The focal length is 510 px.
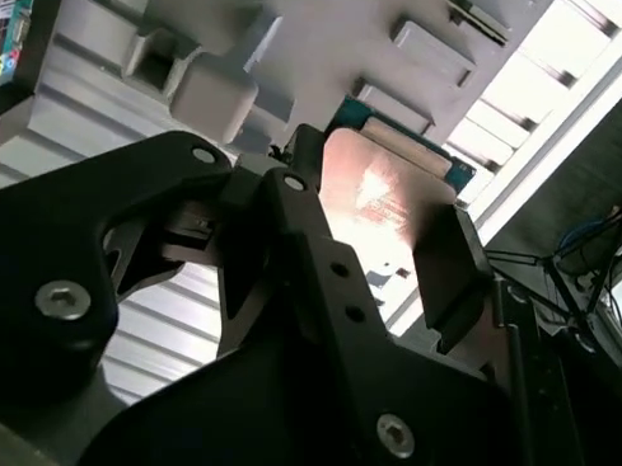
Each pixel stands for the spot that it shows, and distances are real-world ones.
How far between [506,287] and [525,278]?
137.0cm

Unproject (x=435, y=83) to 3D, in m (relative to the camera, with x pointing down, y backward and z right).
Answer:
(-0.101, -0.334, 0.084)

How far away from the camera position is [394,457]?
6.0 centimetres

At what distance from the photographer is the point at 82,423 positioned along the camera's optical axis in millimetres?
63

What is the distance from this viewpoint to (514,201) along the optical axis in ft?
1.28

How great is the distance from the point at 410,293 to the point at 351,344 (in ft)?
1.26

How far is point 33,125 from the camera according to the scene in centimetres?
37.7

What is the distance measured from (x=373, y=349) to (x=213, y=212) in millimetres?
48

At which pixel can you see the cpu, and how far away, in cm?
(377, 199), 14.5 cm

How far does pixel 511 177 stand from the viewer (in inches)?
14.85

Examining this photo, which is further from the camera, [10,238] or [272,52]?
[272,52]

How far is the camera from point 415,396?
0.07 metres

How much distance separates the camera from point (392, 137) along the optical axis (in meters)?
0.14

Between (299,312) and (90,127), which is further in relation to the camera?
(90,127)

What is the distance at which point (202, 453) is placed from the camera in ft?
0.19

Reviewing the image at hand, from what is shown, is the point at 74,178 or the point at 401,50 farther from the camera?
the point at 401,50

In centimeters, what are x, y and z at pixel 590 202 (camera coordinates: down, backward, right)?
(-8.2, -130.0, 75.0)

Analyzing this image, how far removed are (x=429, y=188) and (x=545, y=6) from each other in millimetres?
234
